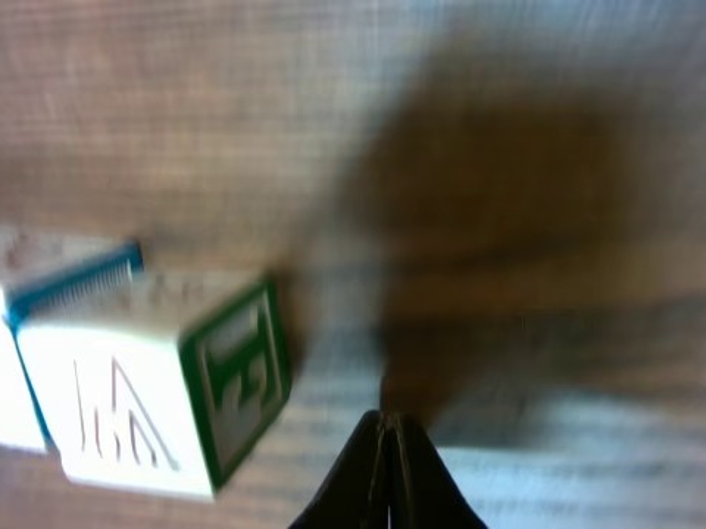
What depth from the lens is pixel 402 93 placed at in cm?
7.6

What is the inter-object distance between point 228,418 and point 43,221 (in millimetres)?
65

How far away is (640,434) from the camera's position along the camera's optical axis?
0.271ft

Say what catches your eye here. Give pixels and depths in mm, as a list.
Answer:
- end block [140,381]: 73 mm

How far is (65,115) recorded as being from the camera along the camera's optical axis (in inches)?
3.86

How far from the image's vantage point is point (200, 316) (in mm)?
78

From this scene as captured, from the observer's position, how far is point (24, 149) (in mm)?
104

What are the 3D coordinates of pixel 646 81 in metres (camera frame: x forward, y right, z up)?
(0.065, 0.042, 0.026)

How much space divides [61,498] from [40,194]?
0.093 m

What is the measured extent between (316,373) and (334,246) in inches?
1.14

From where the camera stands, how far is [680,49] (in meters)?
0.063

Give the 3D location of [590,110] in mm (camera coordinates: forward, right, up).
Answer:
(69, 36, 23)

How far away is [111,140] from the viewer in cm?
9.7

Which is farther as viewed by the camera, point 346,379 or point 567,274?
point 346,379

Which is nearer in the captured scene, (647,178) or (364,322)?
(647,178)

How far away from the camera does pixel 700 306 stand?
0.072 meters

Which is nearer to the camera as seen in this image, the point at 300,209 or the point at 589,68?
the point at 589,68

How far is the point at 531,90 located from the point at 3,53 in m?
0.100
